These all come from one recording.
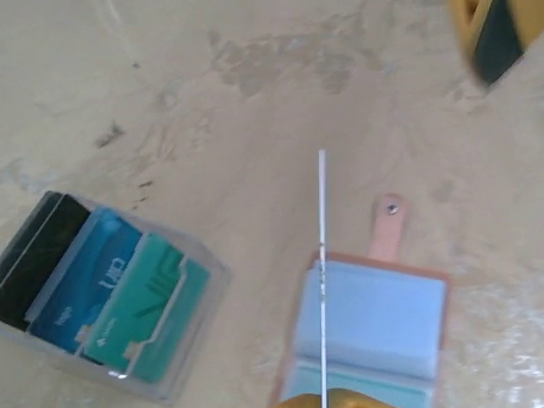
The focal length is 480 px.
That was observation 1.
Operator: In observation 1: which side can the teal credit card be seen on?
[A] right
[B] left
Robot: B
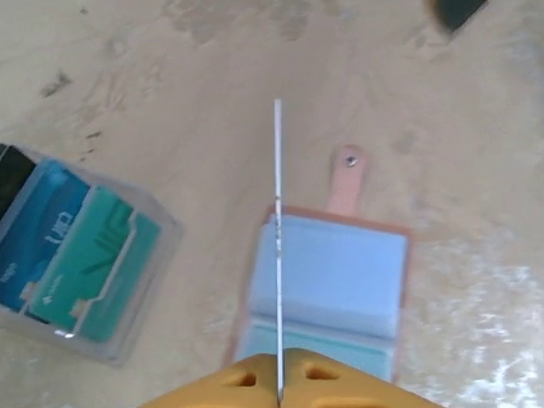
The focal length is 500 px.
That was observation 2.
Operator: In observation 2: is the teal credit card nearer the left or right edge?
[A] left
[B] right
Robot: A
